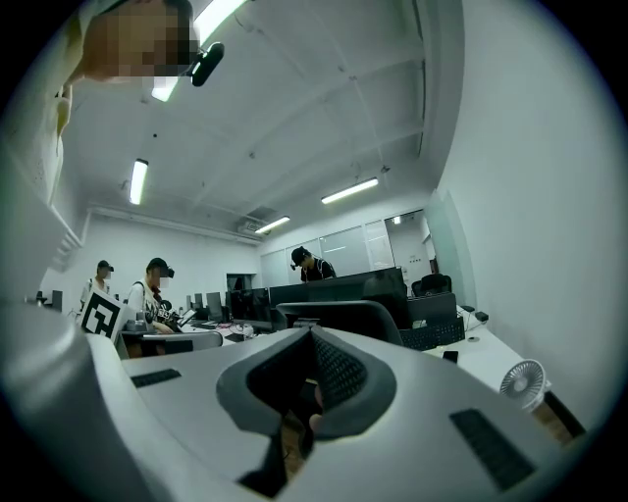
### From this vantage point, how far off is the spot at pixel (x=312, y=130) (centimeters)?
The depth is 205.1 centimeters.

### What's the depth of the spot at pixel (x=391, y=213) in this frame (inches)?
116.6 inches or so.

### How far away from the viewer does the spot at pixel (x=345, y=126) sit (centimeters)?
Maybe 202.2 centimeters.

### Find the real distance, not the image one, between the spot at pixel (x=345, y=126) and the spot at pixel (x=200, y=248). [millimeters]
About 4435 millimeters, straight-line.

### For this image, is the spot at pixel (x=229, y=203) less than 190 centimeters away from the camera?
No

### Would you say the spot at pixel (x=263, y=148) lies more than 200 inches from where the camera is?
No

